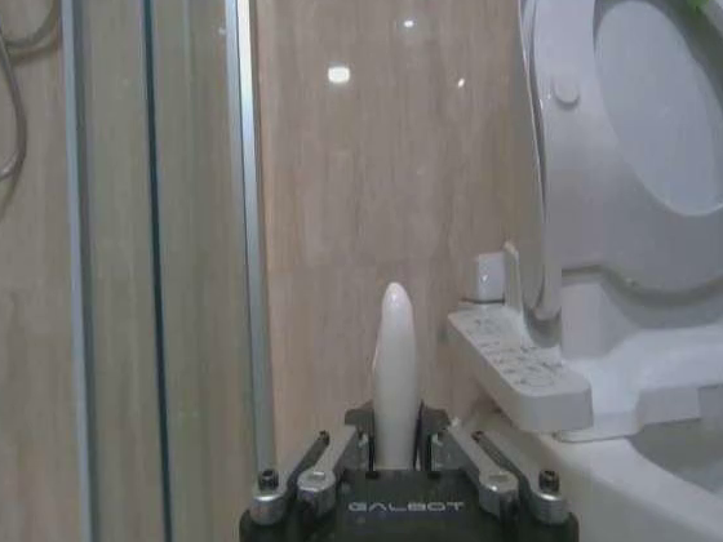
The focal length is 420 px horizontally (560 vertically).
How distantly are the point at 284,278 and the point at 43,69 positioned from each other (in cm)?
55.9

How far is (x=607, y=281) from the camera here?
1.635 ft

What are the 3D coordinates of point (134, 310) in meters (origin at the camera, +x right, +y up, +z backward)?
(-0.203, -0.027, -0.379)

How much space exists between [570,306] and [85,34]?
0.566m

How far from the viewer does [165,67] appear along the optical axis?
49.0cm

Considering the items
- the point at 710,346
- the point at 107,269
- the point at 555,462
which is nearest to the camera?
the point at 107,269

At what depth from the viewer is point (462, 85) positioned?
87.2cm

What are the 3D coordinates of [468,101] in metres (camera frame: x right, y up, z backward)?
(0.222, 0.266, -0.869)

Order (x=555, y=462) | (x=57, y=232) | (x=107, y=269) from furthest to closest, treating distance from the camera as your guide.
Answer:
(x=57, y=232), (x=555, y=462), (x=107, y=269)

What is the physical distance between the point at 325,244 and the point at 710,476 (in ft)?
2.168

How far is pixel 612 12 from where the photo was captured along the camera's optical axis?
0.594 metres

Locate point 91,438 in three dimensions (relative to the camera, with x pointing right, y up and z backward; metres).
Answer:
(-0.215, -0.100, -0.335)

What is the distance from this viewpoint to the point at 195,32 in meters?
0.662

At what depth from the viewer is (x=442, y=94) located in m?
0.871

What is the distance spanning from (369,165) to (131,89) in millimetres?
503

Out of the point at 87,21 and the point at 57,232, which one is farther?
the point at 57,232

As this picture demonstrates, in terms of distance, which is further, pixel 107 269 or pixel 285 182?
pixel 285 182

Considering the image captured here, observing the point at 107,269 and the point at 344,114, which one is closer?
the point at 107,269

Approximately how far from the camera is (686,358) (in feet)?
1.564

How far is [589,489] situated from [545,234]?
0.230 m

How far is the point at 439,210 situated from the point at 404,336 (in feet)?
2.267

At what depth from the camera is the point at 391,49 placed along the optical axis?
2.878 ft

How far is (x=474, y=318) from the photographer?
0.578m
